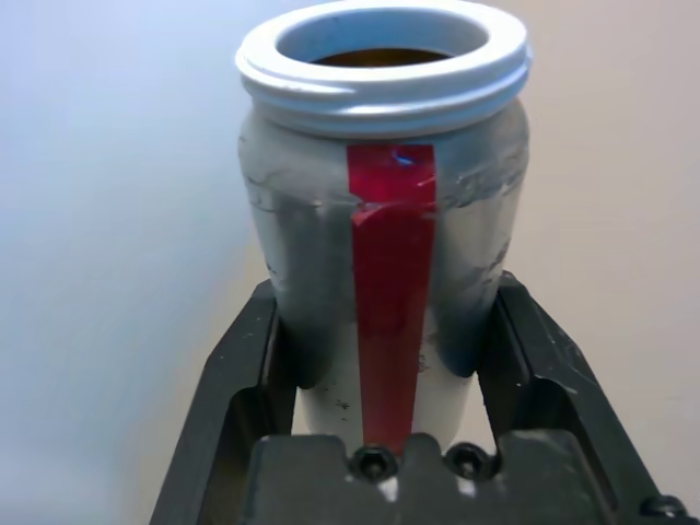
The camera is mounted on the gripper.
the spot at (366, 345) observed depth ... 8.1 cm
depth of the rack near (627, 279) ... Not in this picture
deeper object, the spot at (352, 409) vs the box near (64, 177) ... Box not visible
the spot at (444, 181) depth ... 6.2 cm
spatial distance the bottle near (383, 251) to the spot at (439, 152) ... 1.7 cm
